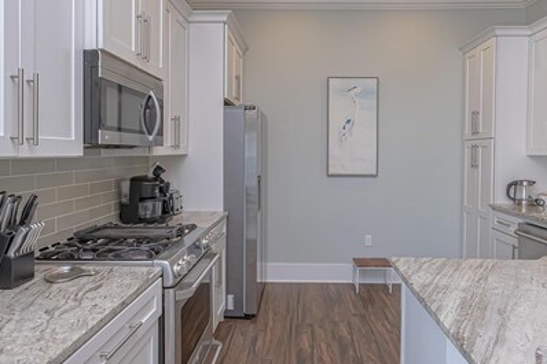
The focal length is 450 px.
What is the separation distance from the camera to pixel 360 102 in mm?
4519

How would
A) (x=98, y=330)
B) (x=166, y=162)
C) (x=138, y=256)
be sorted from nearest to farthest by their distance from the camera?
(x=98, y=330)
(x=138, y=256)
(x=166, y=162)

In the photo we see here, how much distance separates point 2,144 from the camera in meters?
1.31

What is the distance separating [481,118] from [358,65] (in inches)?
51.4

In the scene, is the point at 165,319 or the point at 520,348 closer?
the point at 520,348

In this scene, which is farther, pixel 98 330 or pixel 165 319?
pixel 165 319

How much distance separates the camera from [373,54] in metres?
4.51

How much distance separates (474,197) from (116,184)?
124 inches

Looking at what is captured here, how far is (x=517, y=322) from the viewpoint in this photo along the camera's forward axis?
1159 mm

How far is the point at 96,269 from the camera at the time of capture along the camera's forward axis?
183 centimetres

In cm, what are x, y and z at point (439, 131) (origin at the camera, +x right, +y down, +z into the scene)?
(170, -53, 454)

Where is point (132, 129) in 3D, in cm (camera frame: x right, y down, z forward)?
(-67, -25, 214)

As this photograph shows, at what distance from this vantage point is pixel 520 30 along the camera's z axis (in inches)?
145

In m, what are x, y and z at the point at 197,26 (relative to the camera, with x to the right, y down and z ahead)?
(-0.60, -1.23, 3.49)

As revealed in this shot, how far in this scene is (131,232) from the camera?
2460mm

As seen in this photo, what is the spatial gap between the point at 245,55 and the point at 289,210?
1660 millimetres

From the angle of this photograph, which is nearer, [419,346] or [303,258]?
[419,346]

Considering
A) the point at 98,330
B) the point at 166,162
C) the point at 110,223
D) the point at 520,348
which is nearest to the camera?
the point at 520,348

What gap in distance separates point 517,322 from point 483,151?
3.15 m

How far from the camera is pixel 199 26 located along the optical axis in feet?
11.5

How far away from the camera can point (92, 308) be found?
1.38 m

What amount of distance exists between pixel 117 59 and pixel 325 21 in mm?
3018

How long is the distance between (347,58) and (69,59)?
3.30m
